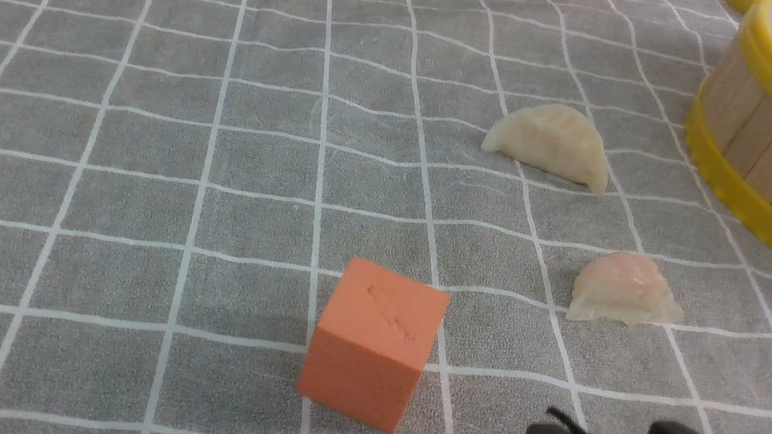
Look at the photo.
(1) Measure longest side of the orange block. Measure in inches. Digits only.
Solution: 1.9
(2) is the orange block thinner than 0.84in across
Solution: No
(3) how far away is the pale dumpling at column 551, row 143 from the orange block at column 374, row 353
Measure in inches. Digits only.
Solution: 7.4
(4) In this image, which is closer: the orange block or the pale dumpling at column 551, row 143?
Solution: orange block
